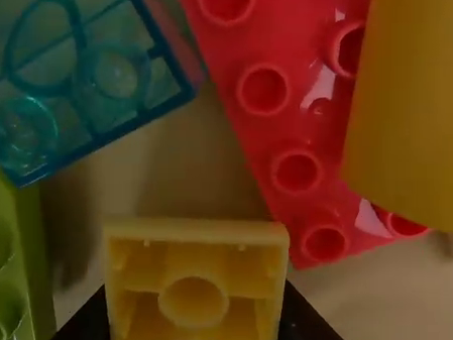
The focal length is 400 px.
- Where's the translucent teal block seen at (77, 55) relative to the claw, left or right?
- left
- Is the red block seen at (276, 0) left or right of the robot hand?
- right
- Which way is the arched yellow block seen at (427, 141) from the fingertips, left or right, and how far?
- right 0.031 metres
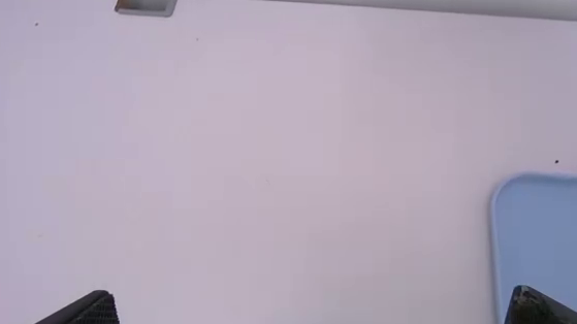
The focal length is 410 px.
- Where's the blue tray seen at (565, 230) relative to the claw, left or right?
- right
